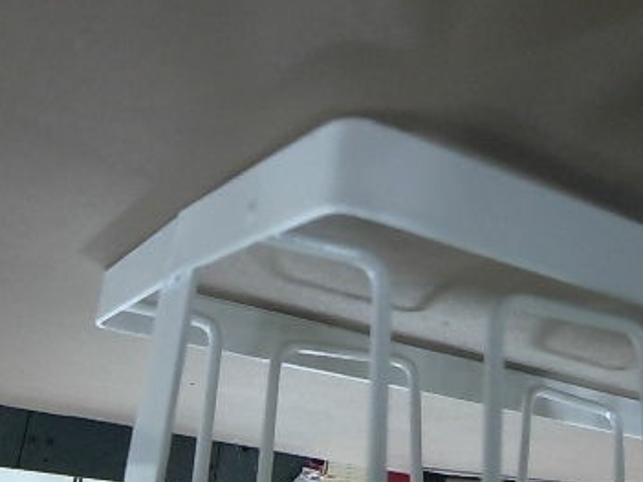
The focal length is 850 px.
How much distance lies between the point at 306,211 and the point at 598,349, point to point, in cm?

14.9 centimeters

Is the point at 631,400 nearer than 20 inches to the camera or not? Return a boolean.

true

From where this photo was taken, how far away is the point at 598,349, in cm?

24.4 centimeters

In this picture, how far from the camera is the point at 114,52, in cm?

11.7 centimeters

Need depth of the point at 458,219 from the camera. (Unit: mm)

126 millimeters

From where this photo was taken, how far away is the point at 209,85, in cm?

12.2 centimeters

